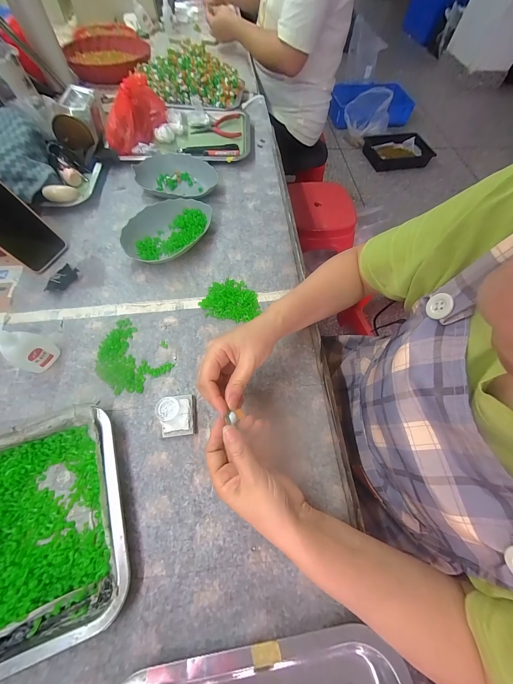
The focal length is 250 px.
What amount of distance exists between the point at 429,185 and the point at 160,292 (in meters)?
2.05

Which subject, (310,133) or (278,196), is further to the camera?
(310,133)

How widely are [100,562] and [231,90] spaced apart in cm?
94.4

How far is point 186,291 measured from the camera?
1.353 ft

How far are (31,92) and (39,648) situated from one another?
86.2cm

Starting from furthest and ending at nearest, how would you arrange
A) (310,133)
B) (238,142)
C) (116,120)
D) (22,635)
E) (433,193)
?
(433,193)
(310,133)
(238,142)
(116,120)
(22,635)

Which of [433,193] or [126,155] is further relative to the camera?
[433,193]

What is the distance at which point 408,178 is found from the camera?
1696 mm

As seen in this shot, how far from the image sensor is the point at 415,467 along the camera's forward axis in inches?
9.54

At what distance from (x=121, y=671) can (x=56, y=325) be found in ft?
1.31

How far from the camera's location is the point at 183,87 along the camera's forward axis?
0.60 m

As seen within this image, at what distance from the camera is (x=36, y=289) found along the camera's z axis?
0.41m

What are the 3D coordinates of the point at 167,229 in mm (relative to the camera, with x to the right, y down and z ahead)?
(-165, -209, 468)

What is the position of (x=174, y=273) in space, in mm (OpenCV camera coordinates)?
(-141, -117, 429)

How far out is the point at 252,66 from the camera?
791 mm

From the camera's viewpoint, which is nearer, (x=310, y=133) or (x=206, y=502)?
(x=206, y=502)

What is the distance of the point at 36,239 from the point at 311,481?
0.54m

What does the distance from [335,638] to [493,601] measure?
135mm

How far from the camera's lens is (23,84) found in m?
0.49

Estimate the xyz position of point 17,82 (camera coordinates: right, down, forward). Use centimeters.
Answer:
(-46.1, -49.9, 48.4)

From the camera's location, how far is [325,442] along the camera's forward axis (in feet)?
1.04

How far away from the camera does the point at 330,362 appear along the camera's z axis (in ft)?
1.59

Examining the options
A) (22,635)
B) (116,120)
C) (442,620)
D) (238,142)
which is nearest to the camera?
(442,620)
